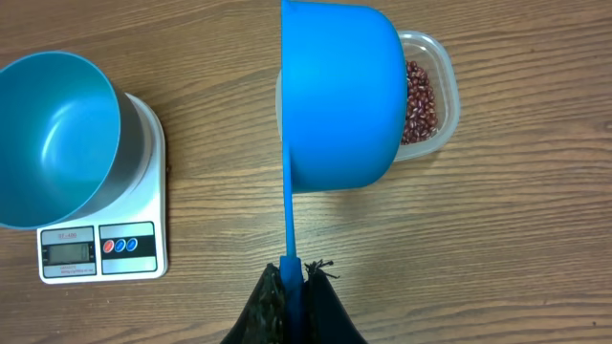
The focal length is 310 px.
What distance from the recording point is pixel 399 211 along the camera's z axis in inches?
12.90

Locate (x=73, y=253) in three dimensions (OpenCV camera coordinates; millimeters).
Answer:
(-261, 94, 349)

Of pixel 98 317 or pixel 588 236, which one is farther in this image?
pixel 98 317

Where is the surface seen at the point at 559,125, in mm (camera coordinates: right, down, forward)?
(267, -47, 320)

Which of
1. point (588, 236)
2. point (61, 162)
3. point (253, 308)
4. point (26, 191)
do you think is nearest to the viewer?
point (253, 308)

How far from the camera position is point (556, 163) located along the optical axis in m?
0.314

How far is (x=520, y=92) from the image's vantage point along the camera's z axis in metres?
0.331

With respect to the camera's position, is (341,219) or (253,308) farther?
(341,219)

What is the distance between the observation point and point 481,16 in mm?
351

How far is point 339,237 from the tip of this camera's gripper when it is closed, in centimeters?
24.2

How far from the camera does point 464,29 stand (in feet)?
1.150

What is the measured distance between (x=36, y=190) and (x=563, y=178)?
54.9 cm

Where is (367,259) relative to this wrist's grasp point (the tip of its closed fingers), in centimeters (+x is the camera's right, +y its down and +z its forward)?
(6.8, 5.8, 22.9)

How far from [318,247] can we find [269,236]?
2.20 inches

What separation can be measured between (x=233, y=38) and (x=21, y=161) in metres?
0.272

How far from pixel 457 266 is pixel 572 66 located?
9.70 inches

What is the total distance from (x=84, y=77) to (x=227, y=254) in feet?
0.783

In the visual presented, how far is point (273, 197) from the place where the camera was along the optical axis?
34.8 centimetres

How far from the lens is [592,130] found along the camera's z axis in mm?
315

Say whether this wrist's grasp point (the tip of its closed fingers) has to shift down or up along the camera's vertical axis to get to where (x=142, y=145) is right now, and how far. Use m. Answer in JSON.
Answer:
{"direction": "up", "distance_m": 0.061}

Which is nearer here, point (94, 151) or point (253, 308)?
point (253, 308)

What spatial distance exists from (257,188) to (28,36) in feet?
1.310

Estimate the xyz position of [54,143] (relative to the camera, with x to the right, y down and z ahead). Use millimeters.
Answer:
(-284, -31, 351)

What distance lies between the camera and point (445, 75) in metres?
0.273

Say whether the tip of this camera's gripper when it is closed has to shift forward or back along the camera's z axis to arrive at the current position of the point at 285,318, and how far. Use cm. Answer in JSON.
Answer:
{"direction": "back", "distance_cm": 2.9}

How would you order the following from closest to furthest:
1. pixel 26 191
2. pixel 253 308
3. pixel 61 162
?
pixel 253 308, pixel 26 191, pixel 61 162

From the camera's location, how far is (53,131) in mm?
350
